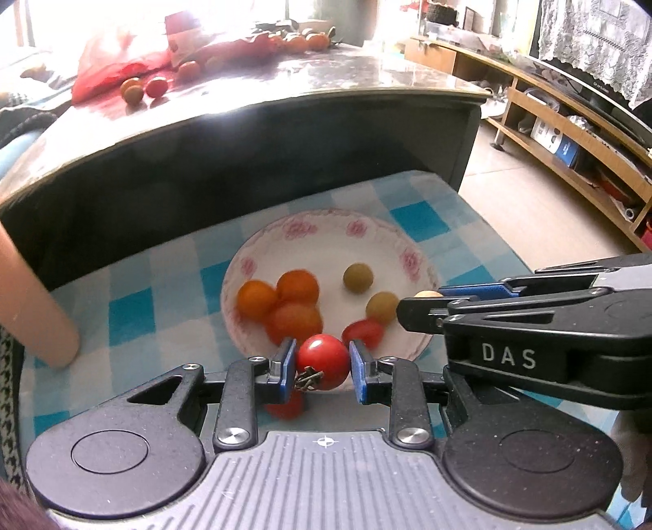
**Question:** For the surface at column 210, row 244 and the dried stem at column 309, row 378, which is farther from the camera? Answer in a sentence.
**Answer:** Between the surface at column 210, row 244 and the dried stem at column 309, row 378, the object deeper in the scene is the surface at column 210, row 244.

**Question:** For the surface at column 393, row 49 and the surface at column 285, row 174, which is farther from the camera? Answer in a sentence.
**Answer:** Between the surface at column 393, row 49 and the surface at column 285, row 174, the object deeper in the scene is the surface at column 393, row 49.

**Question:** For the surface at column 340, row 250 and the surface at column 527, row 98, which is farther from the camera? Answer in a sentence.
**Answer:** Between the surface at column 340, row 250 and the surface at column 527, row 98, the object deeper in the scene is the surface at column 527, row 98.

